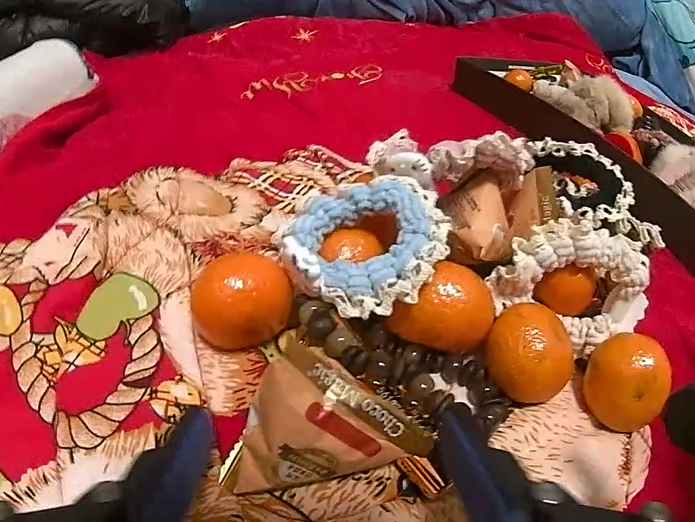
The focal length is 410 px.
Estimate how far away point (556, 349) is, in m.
0.134
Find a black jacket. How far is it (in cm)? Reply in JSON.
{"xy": [118, 11], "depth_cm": 41.6}
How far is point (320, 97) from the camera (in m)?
0.340
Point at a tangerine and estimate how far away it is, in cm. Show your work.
Position in the image: (244, 295)
Edges: (191, 311), (291, 287)
Size in pixels = sqrt((291 - 191)^2 + (311 - 287)^2) = 103 px
Actual size ≈ 3.8 cm
Depth = focal length * actual size / size in pixels = 410 * 3.8 / 103 = 15.1 cm
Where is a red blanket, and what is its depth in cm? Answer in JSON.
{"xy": [262, 89], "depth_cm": 35.2}
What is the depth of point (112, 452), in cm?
11.9
